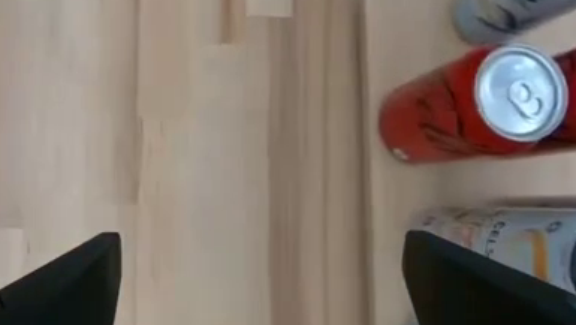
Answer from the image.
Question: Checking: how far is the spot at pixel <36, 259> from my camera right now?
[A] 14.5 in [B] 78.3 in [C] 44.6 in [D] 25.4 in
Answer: [A] 14.5 in

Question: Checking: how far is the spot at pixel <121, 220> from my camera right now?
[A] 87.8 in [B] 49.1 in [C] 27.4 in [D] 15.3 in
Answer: [D] 15.3 in

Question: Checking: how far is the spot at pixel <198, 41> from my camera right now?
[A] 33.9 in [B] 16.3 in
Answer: [B] 16.3 in

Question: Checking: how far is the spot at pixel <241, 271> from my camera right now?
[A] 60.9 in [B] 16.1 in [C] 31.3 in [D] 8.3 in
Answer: [B] 16.1 in

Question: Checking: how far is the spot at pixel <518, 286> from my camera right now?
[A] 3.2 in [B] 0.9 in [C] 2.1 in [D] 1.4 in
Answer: [A] 3.2 in

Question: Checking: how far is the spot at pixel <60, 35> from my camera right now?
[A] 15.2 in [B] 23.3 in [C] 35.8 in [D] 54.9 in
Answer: [A] 15.2 in

